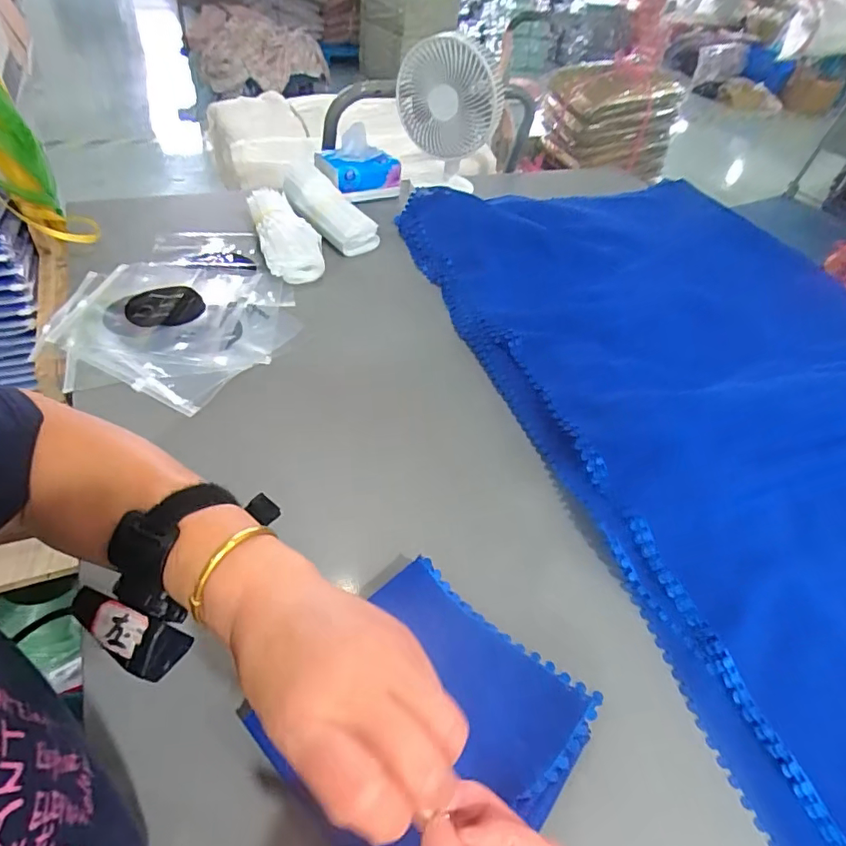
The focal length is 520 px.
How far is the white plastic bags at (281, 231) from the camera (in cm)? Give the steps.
Endpoints: (272, 189), (300, 285)
True span ~ 15.6 cm
Span in the image = sqrt((300 - 272)**2 + (285 - 189)**2) = 100 px
Depth = focal length * true span / span in the image = 520 * 15.6 / 100 = 81.1 cm
